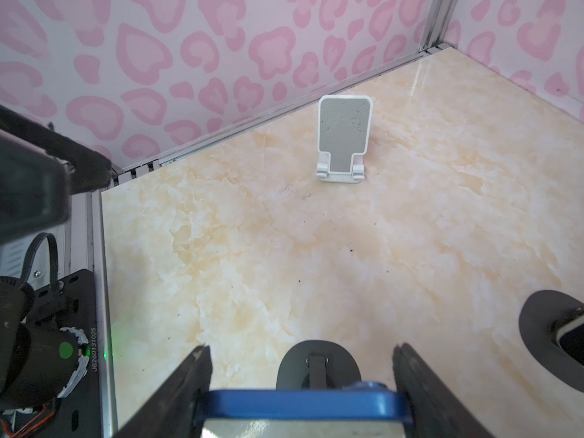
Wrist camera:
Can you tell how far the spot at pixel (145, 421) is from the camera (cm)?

about 6 cm

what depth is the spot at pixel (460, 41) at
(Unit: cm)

about 52 cm

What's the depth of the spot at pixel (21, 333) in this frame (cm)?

about 22 cm

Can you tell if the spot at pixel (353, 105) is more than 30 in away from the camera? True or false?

false

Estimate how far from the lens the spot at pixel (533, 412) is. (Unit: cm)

about 21 cm

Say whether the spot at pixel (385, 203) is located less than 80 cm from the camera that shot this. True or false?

true

